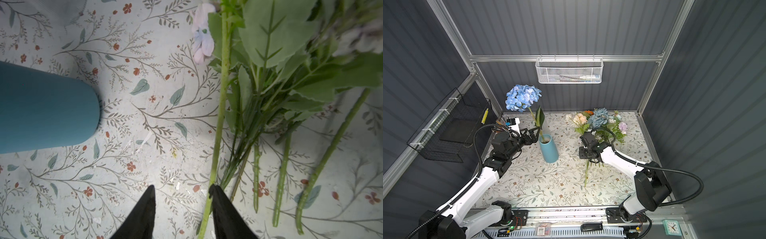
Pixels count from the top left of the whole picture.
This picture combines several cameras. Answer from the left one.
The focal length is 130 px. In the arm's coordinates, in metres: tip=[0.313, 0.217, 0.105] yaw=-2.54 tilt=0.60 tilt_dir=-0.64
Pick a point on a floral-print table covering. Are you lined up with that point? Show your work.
Floral-print table covering: at (145, 123)
Where the gripper would land if it went straight down: (197, 162)
Gap right in the picture ≈ -0.078 m
Gap up in the picture ≈ 0.050 m
Picture right, in the arm's axes = (cos(yaw), sin(yaw)) = (cos(-2.54), sin(-2.54)) = (-0.824, -0.566)
Picture up, in the arm's axes = (-sin(yaw), cos(yaw)) = (0.566, -0.824)
Move = gap right × picture right + gap up × picture up = -0.078 × (-0.824, -0.566) + 0.050 × (0.566, -0.824) = (0.093, 0.003) m
Goal = tip + move = (0.313, 0.217) + (0.093, 0.003) = (0.406, 0.220) m
Length of the move = √(0.093² + 0.003²) = 0.093 m
Lined up (within 0.02 m)? 0.093 ≥ 0.02, so no
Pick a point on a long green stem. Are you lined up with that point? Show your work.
Long green stem: at (219, 115)
Where the gripper would land if it went straight down: (197, 162)
Gap right in the picture ≈ 0.029 m
Gap up in the picture ≈ 0.055 m
Picture right, in the arm's axes = (cos(yaw), sin(yaw)) = (cos(-2.54), sin(-2.54)) = (-0.824, -0.566)
Picture up, in the arm's axes = (-sin(yaw), cos(yaw)) = (0.566, -0.824)
Move = gap right × picture right + gap up × picture up = 0.029 × (-0.824, -0.566) + 0.055 × (0.566, -0.824) = (0.007, -0.062) m
Goal = tip + move = (0.313, 0.217) + (0.007, -0.062) = (0.320, 0.155) m
Length of the move = √(0.007² + (-0.062)²) = 0.062 m
Lined up (within 0.02 m)? 0.062 ≥ 0.02, so no
